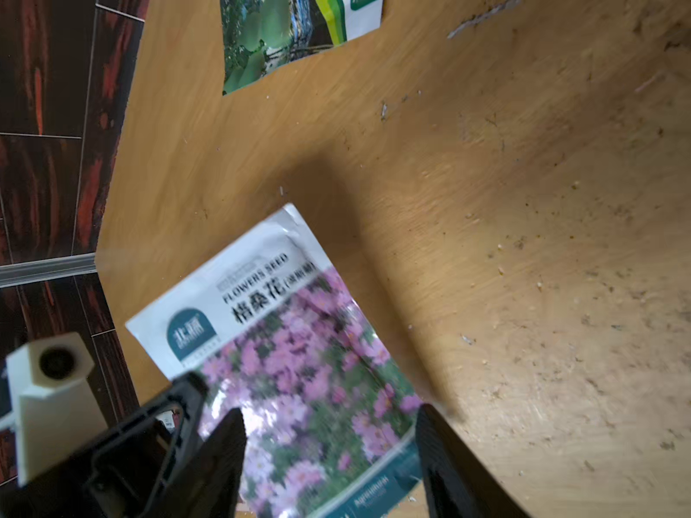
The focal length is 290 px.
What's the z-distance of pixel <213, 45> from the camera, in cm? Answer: 27.4 cm
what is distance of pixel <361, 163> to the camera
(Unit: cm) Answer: 19.9 cm
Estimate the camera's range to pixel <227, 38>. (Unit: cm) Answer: 25.8 cm
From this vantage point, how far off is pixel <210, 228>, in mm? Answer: 334 mm
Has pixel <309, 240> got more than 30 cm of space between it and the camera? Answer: No
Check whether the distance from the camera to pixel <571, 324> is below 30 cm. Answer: Yes
